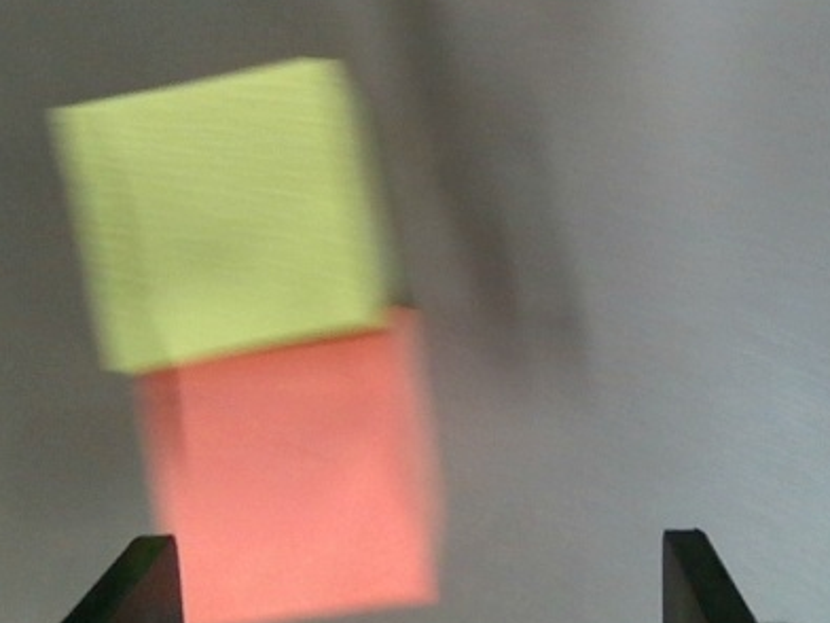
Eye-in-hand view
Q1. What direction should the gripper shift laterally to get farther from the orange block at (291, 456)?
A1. right

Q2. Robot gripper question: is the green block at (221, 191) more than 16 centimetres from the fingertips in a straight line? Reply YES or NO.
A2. NO

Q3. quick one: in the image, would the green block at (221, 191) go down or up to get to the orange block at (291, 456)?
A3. down

